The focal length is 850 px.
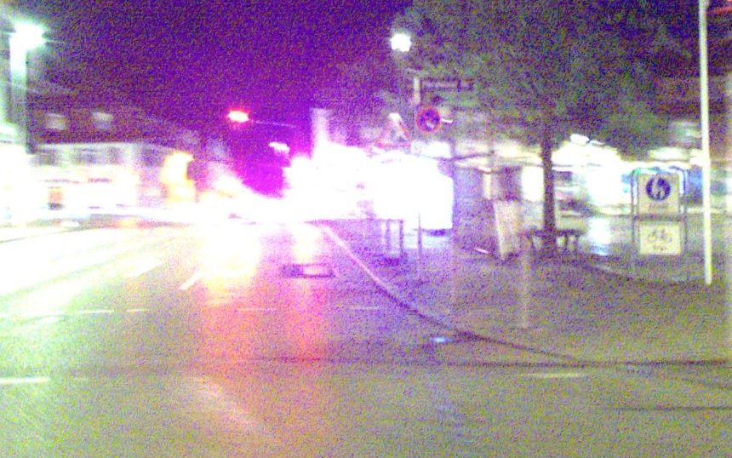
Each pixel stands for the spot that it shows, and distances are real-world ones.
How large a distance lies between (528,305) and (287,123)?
42342mm

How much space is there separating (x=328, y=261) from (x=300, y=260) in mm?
925

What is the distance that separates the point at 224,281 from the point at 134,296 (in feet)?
7.24

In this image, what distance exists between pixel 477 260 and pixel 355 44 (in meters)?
45.5

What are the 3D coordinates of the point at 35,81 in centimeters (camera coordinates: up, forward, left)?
(701, 4007, 1622)

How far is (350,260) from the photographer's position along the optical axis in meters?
18.4

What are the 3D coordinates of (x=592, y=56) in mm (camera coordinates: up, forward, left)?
(2832, 14518, -3783)

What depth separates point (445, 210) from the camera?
89.3 ft

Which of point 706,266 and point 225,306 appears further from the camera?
point 706,266

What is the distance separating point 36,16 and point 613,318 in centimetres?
3936

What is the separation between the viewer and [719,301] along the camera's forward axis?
10017mm

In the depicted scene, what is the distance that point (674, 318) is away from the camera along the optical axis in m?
9.19

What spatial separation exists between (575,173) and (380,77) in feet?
53.4

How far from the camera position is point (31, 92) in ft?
143

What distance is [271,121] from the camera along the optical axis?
51.5 m

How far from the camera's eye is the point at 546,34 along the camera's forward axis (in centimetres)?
1465

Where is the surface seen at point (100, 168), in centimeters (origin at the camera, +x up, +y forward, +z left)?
(491, 6879, 2218)

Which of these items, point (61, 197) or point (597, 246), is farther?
point (61, 197)

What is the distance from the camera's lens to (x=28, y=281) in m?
15.3

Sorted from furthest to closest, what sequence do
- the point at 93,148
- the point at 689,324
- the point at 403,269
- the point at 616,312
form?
the point at 93,148
the point at 403,269
the point at 616,312
the point at 689,324

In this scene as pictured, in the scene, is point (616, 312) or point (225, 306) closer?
point (616, 312)

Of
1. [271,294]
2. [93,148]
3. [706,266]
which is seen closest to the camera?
[271,294]

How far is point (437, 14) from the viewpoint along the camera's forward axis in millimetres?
15771
